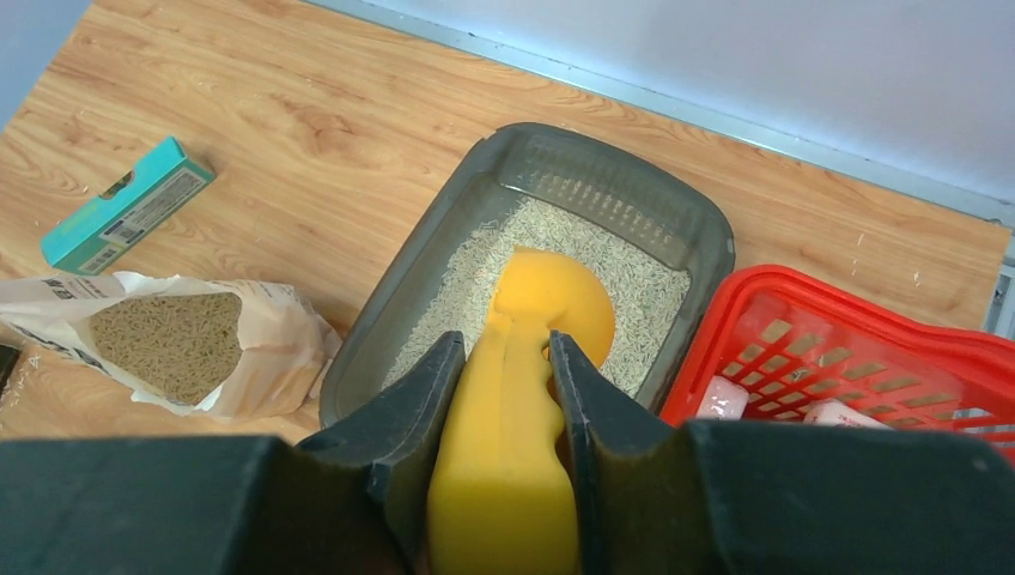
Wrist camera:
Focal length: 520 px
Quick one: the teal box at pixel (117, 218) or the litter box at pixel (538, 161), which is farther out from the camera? The teal box, by depth.
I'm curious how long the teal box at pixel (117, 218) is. Maybe 7.4 inches.
